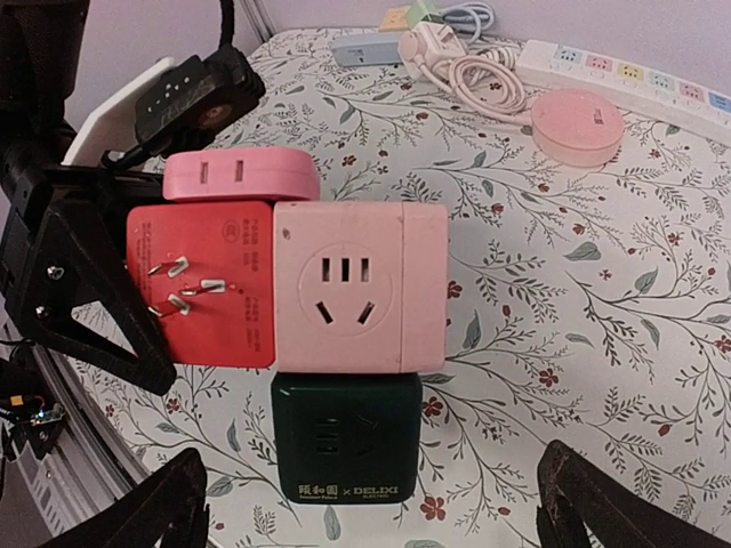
Self-check: in my camera frame, up or down to aim at the pink-white adapter seen at (359,265)?
Answer: up
How far is the pink-white adapter seen at (359,265) displaced sideways from the gripper fingers (cm)?
Answer: left: 0.3 centimeters
Robot, how far forward along the gripper's pointing direction is the pink-white adapter seen at (359,265) from your fingertips (cm)?
Answer: 5.3 centimeters
